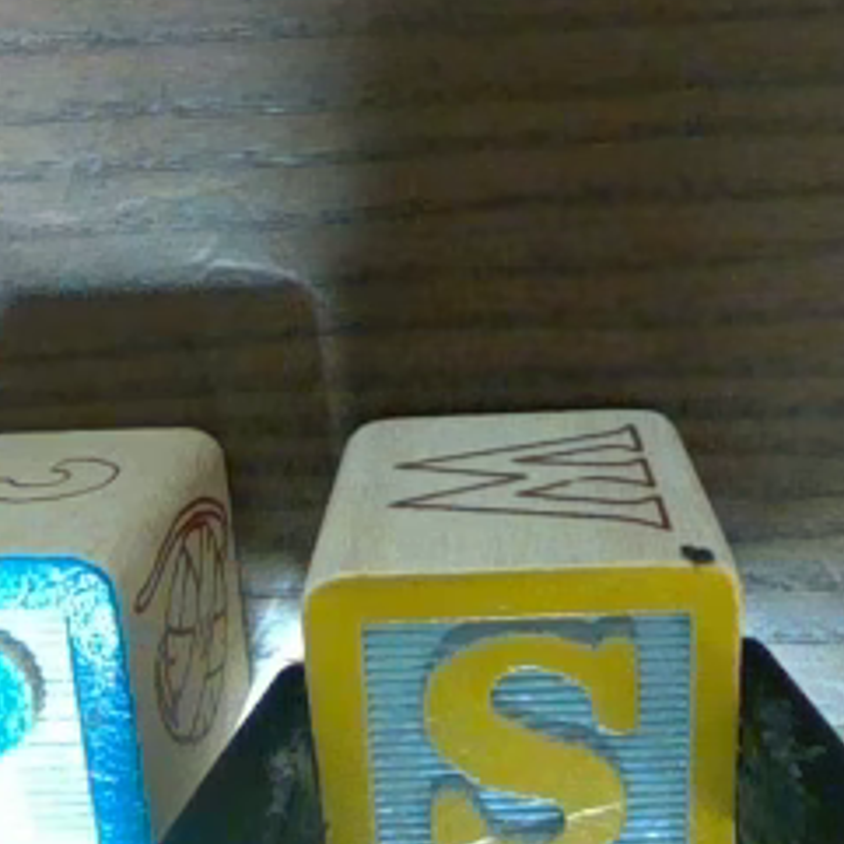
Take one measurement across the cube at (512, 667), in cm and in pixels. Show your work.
True size ≈ 3.0 cm
Edges: (310, 675), (737, 660)
Size in the image = sqrt((737 - 310)^2 + (675 - 660)^2) = 427 px
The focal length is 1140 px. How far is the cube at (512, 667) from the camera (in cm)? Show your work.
Depth = focal length * true size / size in the image = 1140 * 3.0 / 427 = 8.0 cm
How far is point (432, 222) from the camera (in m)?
0.102
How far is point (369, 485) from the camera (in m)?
0.092
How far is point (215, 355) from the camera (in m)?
0.106
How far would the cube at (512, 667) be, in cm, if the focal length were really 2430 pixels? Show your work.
Depth = focal length * true size / size in the image = 2430 * 3.0 / 427 = 17.1 cm
